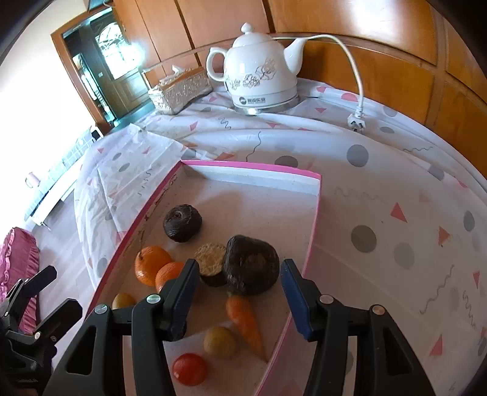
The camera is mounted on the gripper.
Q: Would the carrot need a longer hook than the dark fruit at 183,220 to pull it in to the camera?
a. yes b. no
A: b.
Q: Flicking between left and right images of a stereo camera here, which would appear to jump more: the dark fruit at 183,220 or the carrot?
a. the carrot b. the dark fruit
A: a.
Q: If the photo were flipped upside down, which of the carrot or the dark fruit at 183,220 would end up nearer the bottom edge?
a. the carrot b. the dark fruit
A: b.
